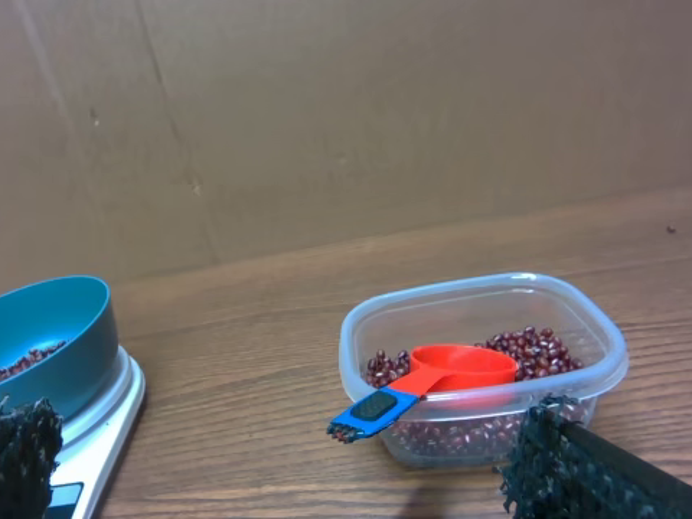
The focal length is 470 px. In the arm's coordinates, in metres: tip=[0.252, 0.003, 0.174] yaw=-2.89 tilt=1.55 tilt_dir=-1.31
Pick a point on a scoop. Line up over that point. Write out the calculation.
Scoop: at (450, 374)
Where the gripper would land: below the picture
Gap right in the picture ≈ 0.066 m
Gap up in the picture ≈ 0.143 m
Picture right, in the arm's axes = (cos(yaw), sin(yaw)) = (cos(-2.89), sin(-2.89)) = (-0.969, -0.249)
Picture up, in the arm's axes = (-sin(yaw), cos(yaw)) = (0.249, -0.969)
Move = gap right * picture right + gap up * picture up = 0.066 * (-0.969, -0.249) + 0.143 * (0.249, -0.969) = (-0.028, -0.155) m
New position = tip + move = (0.252, 0.003) + (-0.028, -0.155) = (0.224, -0.152) m
Length of the move = sqrt((-0.028)^2 + (-0.155)^2) = 0.158 m
Lined up already (within 0.02 m)? 0.158 >= 0.02, so no
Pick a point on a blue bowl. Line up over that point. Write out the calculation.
Blue bowl: at (54, 312)
Where the gripper would land: below the picture
Gap right in the picture ≈ -0.259 m
Gap up in the picture ≈ 0.304 m
Picture right, in the arm's axes = (cos(yaw), sin(yaw)) = (cos(-2.89), sin(-2.89)) = (-0.969, -0.249)
Picture up, in the arm's axes = (-sin(yaw), cos(yaw)) = (0.249, -0.969)
Move = gap right * picture right + gap up * picture up = -0.259 * (-0.969, -0.249) + 0.304 * (0.249, -0.969) = (0.327, -0.230) m
New position = tip + move = (0.252, 0.003) + (0.327, -0.230) = (0.579, -0.227) m
Length of the move = sqrt(0.327^2 + (-0.230)^2) = 0.400 m
Lined up already (within 0.02 m)? 0.400 >= 0.02, so no
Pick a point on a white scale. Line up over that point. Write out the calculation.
White scale: at (95, 431)
Where the gripper would land: below the picture
Gap right in the picture ≈ -0.191 m
Gap up in the picture ≈ 0.192 m
Picture right, in the arm's axes = (cos(yaw), sin(yaw)) = (cos(-2.89), sin(-2.89)) = (-0.969, -0.249)
Picture up, in the arm's axes = (-sin(yaw), cos(yaw)) = (0.249, -0.969)
Move = gap right * picture right + gap up * picture up = -0.191 * (-0.969, -0.249) + 0.192 * (0.249, -0.969) = (0.233, -0.138) m
New position = tip + move = (0.252, 0.003) + (0.233, -0.138) = (0.485, -0.135) m
Length of the move = sqrt(0.233^2 + (-0.138)^2) = 0.271 m
Lined up already (within 0.02 m)? 0.271 >= 0.02, so no
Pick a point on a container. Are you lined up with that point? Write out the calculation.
Container: at (457, 430)
Where the gripper would land: below the picture
Gap right in the picture ≈ 0.063 m
Gap up in the picture ≈ 0.123 m
Picture right, in the arm's axes = (cos(yaw), sin(yaw)) = (cos(-2.89), sin(-2.89)) = (-0.969, -0.249)
Picture up, in the arm's axes = (-sin(yaw), cos(yaw)) = (0.249, -0.969)
Move = gap right * picture right + gap up * picture up = 0.063 * (-0.969, -0.249) + 0.123 * (0.249, -0.969) = (-0.030, -0.135) m
New position = tip + move = (0.252, 0.003) + (-0.030, -0.135) = (0.222, -0.132) m
Length of the move = sqrt((-0.030)^2 + (-0.135)^2) = 0.138 m
Lined up (within 0.02 m)? 0.138 >= 0.02, so no
